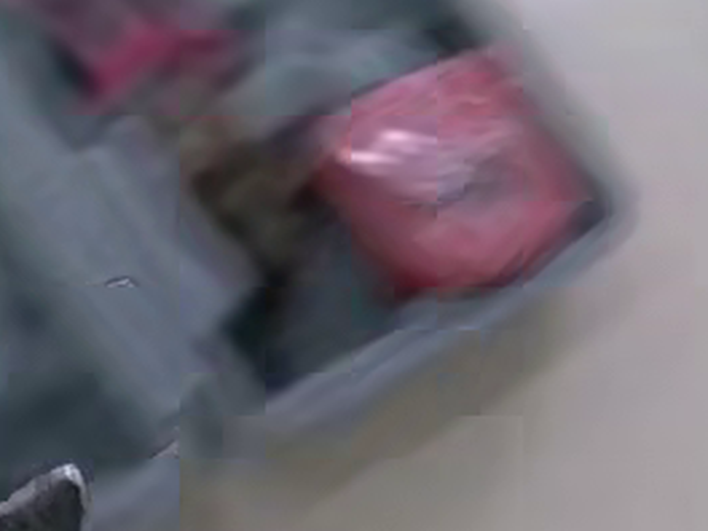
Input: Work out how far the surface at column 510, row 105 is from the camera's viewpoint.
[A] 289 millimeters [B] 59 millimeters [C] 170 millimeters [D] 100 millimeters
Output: [A]
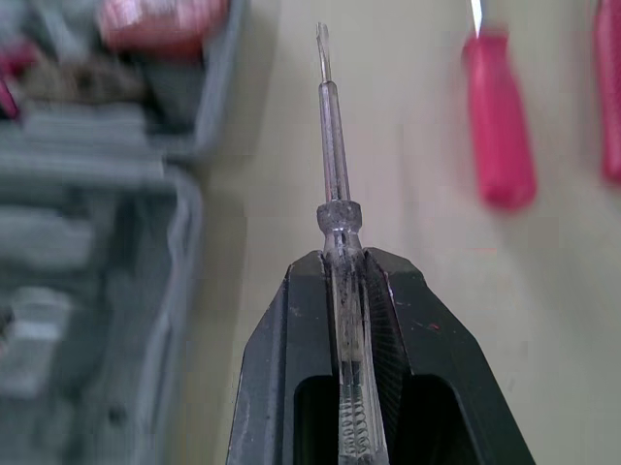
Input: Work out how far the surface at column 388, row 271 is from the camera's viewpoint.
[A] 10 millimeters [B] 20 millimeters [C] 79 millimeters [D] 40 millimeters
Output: [C]
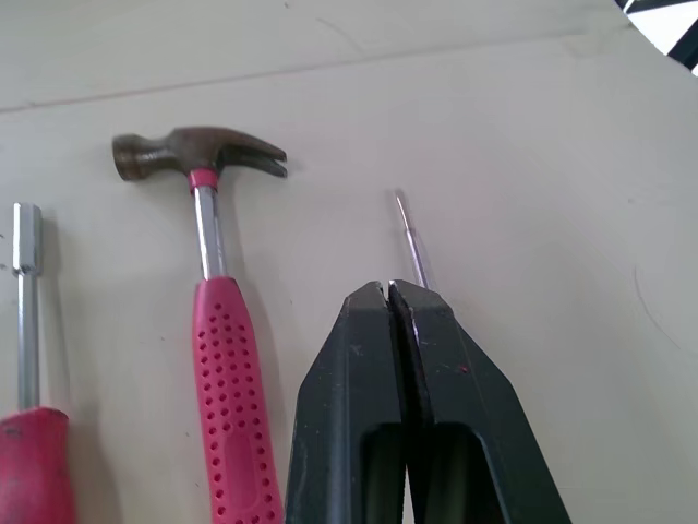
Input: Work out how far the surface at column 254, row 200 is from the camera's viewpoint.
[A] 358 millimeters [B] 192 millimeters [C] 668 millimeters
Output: [B]
